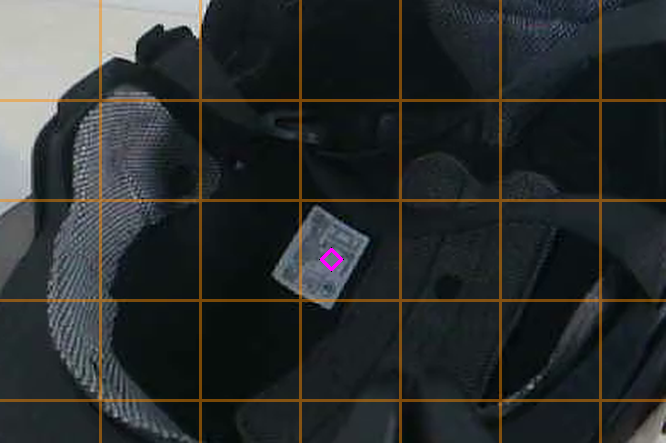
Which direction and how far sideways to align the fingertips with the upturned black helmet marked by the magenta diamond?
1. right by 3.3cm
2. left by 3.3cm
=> 2
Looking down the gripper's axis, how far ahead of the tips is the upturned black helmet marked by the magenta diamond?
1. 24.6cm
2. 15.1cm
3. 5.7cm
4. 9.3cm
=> 1
